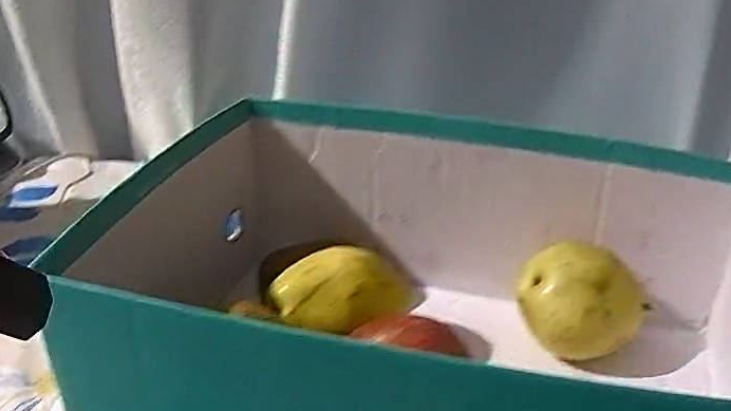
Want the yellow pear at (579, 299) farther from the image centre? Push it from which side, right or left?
left
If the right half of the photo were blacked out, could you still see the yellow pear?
no
